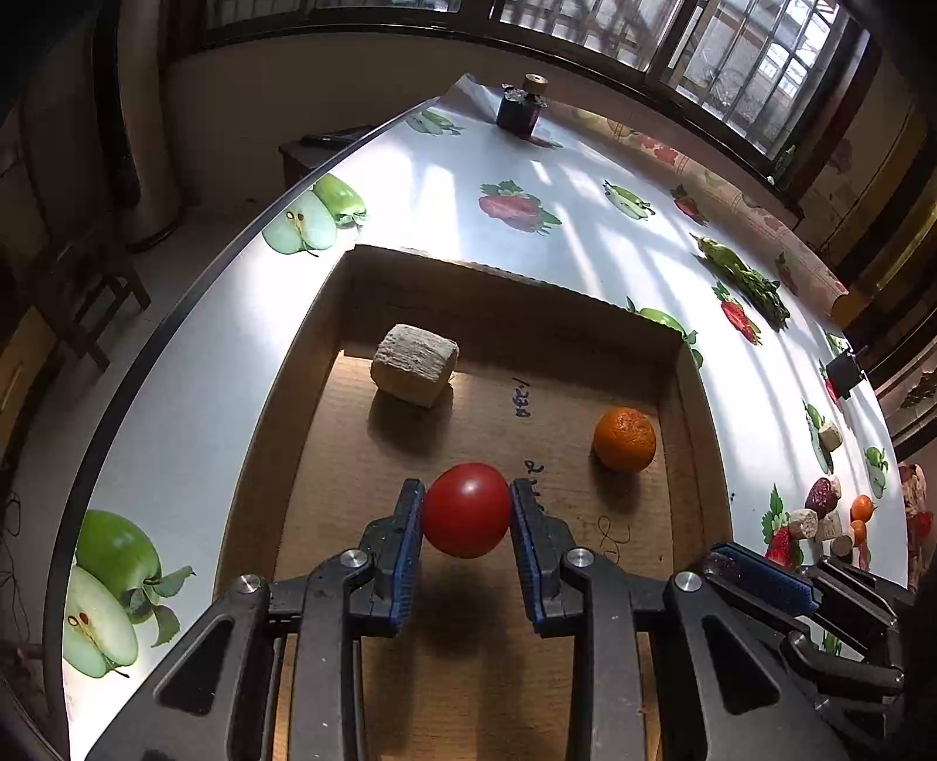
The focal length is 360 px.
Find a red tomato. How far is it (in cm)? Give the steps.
Position in the image: (467, 506)
Edge pixels: (422, 510), (510, 510)
Size in pixels = 510 − 422 = 88 px
Actual size ≈ 2.7 cm
Distance from the camera = focal length × actual size ÷ size in pixels = 360 × 2.7 ÷ 88 = 11.0 cm
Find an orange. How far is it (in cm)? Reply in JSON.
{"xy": [622, 439], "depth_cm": 15.5}
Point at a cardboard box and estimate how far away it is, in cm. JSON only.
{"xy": [467, 682], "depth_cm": 10.9}
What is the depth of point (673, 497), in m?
0.172
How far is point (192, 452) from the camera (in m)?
0.123
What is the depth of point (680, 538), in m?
0.158
